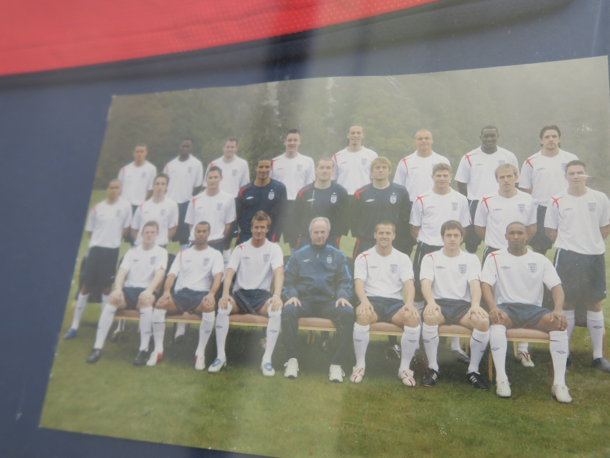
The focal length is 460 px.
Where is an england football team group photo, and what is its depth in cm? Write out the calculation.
Position in the image: (374, 275)
Endpoints: (86, 255), (603, 259)
Size in the image = √((603 − 86)² + (259 − 255)²) = 517 px
Actual size ≈ 27.3 cm
Depth = focal length × actual size ÷ size in the image = 460 × 27.3 ÷ 517 = 24.3 cm
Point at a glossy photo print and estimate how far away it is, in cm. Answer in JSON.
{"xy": [356, 274], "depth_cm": 23.9}
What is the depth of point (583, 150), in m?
0.219
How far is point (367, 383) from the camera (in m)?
0.224
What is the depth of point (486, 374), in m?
0.215
